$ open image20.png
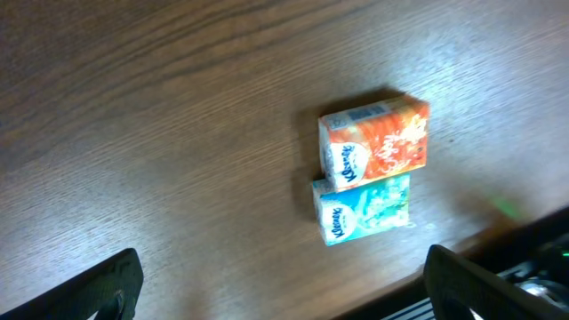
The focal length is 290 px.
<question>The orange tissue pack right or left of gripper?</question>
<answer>right</answer>
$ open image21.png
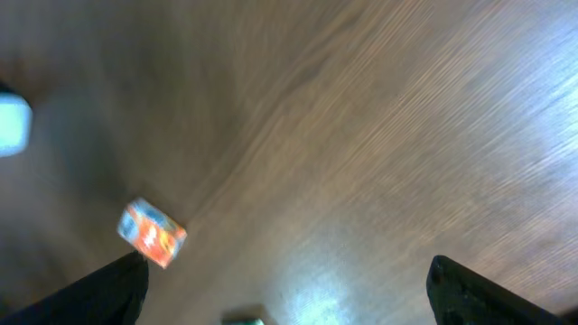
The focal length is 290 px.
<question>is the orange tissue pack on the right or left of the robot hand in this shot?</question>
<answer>left</answer>
